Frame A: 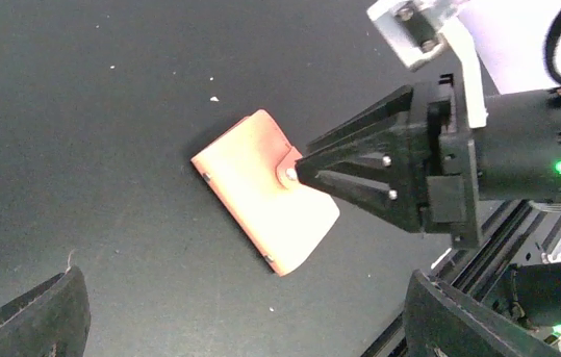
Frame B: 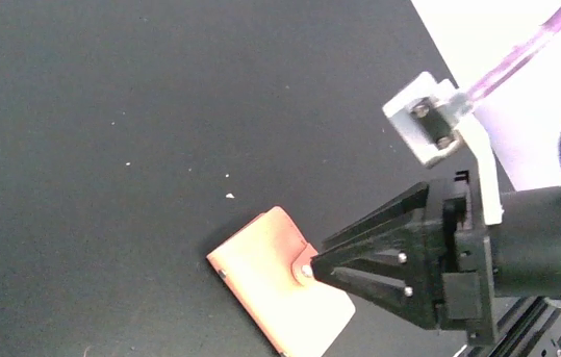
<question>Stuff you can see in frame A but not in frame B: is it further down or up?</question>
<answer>Down</answer>
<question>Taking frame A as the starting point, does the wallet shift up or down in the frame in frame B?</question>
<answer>Down</answer>
